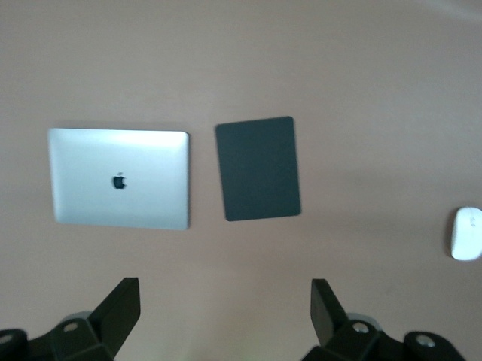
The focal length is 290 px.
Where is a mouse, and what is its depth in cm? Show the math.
Pixel: (467, 233)
Opposite edges: (465, 207), (465, 260)
Apparent size = 260 - 207 = 53 px
True size: about 11.2 cm
Depth = focal length * true size / apparent size = 290 * 11.2 / 53 = 61.3 cm
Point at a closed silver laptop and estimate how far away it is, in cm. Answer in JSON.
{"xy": [119, 177], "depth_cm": 63.2}
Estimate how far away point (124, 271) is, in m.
0.67
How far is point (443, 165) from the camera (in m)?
0.59
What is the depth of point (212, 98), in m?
0.60
